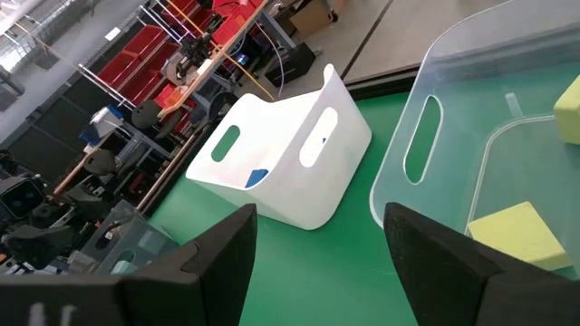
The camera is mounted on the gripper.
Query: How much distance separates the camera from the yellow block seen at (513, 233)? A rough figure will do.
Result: Roughly 14 cm.
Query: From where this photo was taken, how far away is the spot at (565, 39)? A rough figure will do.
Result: 15 cm from the camera.
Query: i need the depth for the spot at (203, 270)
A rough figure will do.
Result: About 6 cm from the camera.
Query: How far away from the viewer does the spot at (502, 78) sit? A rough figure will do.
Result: 18 cm.
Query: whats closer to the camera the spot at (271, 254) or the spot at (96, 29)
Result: The nearer one is the spot at (271, 254).
